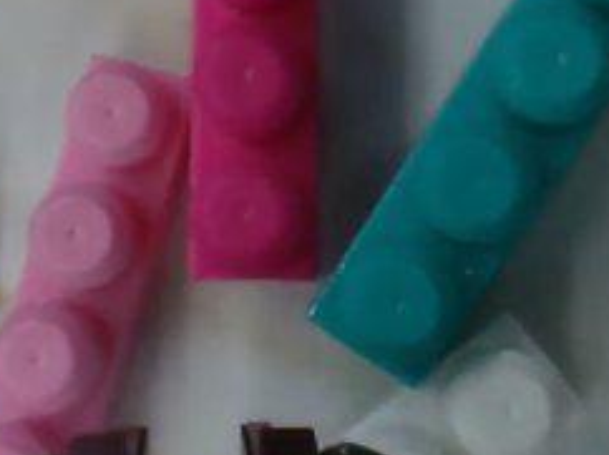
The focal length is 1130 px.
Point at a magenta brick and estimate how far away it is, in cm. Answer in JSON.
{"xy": [257, 41], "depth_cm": 25.8}
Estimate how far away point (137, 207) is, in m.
0.293
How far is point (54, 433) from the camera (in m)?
0.289
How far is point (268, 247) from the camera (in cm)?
25.3
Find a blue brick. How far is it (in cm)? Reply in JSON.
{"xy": [441, 232], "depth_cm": 25.6}
